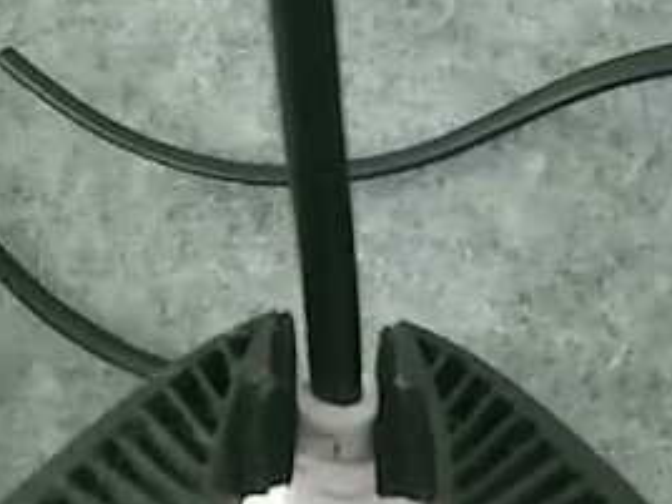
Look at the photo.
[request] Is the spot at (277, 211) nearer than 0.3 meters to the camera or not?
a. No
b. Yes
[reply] b. Yes
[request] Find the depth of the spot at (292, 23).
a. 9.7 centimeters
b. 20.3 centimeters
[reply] a. 9.7 centimeters
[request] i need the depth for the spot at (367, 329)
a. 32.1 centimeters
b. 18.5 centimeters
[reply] b. 18.5 centimeters
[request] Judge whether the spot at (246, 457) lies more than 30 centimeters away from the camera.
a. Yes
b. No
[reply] b. No
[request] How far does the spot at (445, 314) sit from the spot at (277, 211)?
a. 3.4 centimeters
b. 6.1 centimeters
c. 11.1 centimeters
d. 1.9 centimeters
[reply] a. 3.4 centimeters
